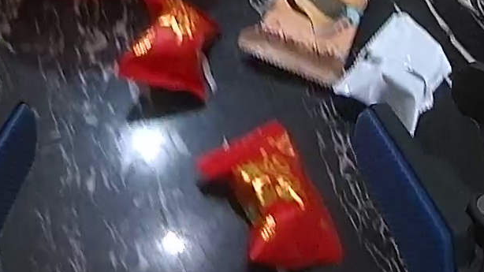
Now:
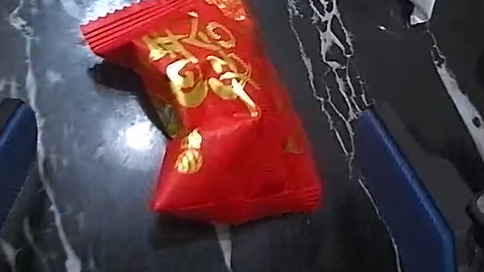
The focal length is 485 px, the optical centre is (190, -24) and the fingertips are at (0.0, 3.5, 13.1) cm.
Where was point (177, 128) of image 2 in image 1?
[257, 217]
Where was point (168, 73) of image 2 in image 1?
[253, 185]
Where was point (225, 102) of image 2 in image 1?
[285, 201]
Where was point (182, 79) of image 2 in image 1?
[261, 188]
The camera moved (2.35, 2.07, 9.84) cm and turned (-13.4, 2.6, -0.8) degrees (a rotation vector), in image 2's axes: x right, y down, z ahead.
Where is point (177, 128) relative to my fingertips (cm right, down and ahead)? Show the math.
In image 1: (257, 217)
Lens distortion: too large to triangulate
Depth by eye ~ 11.8 cm
Right of the camera = (x - centre x) * depth / focal length = (177 - 190) * 11.8 / 485 = -0.3 cm
Down from the camera = (y - centre y) * depth / focal length = (128 - (-24)) * 11.8 / 485 = 3.7 cm
Offset = (right, down, depth) - fingertips = (-0.3, 3.7, 11.8) - (0.0, 3.5, 13.1) = (-0.3, 0.2, -1.3) cm
Is that point where the fingertips would close? yes
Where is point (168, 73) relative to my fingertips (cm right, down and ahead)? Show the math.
In image 1: (253, 185)
Lens distortion: too large to triangulate
Depth by eye ~ 12.1 cm
Right of the camera = (x - centre x) * depth / focal length = (168 - 190) * 12.1 / 485 = -0.5 cm
Down from the camera = (y - centre y) * depth / focal length = (73 - (-24)) * 12.1 / 485 = 2.4 cm
Offset = (right, down, depth) - fingertips = (-0.5, 2.4, 12.1) - (0.0, 3.5, 13.1) = (-0.5, -1.1, -1.0) cm
Is that point where the fingertips would close? maybe
